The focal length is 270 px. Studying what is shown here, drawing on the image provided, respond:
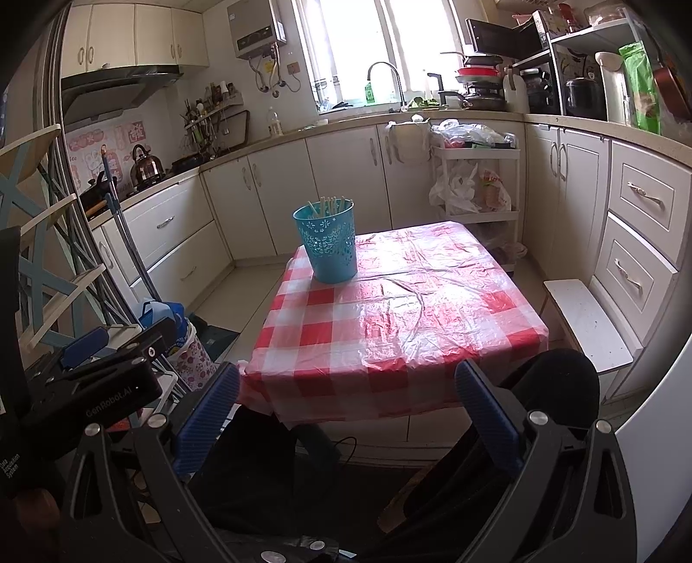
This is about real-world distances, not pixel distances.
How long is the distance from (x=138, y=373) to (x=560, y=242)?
1244 millimetres

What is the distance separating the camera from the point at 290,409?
1.361 ft

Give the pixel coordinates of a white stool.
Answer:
[588, 320]

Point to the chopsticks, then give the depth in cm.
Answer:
[328,204], 60.7 cm

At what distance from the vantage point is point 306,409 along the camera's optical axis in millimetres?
415

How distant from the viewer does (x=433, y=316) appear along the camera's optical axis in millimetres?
446

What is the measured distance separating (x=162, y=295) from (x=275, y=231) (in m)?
0.796

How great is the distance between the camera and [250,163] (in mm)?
1350

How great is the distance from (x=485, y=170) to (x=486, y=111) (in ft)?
1.032

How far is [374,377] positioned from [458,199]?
91.9cm

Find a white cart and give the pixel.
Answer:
[475, 182]

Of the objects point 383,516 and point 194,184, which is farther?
point 194,184

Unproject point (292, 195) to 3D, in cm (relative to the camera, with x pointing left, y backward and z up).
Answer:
(31.9, -143.9, 53.7)

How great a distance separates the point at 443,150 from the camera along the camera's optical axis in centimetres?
89.0

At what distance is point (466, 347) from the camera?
36.9cm

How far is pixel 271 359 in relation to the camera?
0.423m

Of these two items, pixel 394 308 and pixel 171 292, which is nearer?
pixel 394 308

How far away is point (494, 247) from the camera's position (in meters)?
1.117

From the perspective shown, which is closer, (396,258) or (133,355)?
(133,355)

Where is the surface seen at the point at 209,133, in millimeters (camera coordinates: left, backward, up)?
(1079, -1601, 1217)
